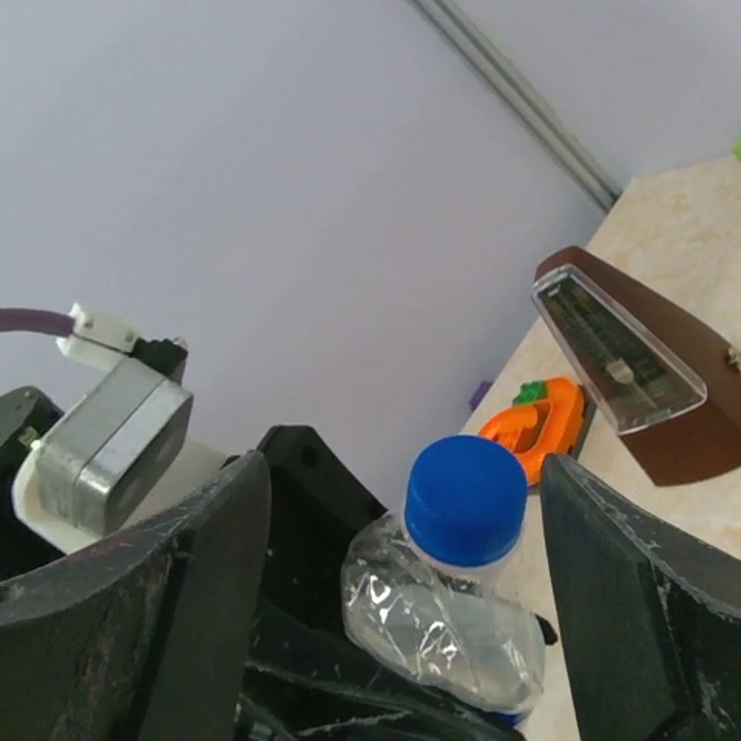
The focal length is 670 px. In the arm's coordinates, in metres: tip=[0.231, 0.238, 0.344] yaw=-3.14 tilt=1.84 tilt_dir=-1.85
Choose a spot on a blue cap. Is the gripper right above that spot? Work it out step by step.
Blue cap: at (465, 497)
Spot straight below the gripper: (465, 517)
Gap right in the image: about 0.002 m
Gap up in the image: about 0.005 m
Image right, in the arm's axes = (cos(yaw), sin(yaw)) = (cos(-3.14), sin(-3.14)) = (-1.000, -0.002)
Image up, in the arm's axes = (-sin(yaw), cos(yaw)) = (0.002, -1.000)
Move = gap right * image right + gap up * image up = 0.002 * (-1.000, -0.002) + 0.005 * (0.002, -1.000) = (-0.002, -0.005) m
Target = tip + move = (0.231, 0.238) + (-0.002, -0.005) = (0.229, 0.233) m
Length of the move = sqrt((-0.002)^2 + (-0.005)^2) = 0.005 m
Lined up (within 0.02 m)? 0.005 < 0.02, so yes
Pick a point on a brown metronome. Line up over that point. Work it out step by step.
Brown metronome: at (666, 374)
Spot straight below the gripper: (465, 517)
Gap right in the image: about 0.036 m
Gap up in the image: about 0.298 m
Image right, in the arm's axes = (cos(yaw), sin(yaw)) = (cos(-3.14), sin(-3.14)) = (-1.000, -0.002)
Image up, in the arm's axes = (-sin(yaw), cos(yaw)) = (0.002, -1.000)
Move = gap right * image right + gap up * image up = 0.036 * (-1.000, -0.002) + 0.298 * (0.002, -1.000) = (-0.035, -0.298) m
Target = tip + move = (0.231, 0.238) + (-0.035, -0.298) = (0.196, -0.060) m
Length of the move = sqrt((-0.035)^2 + (-0.298)^2) = 0.300 m
Lined up before moving (within 0.02 m)? 0.300 >= 0.02, so no
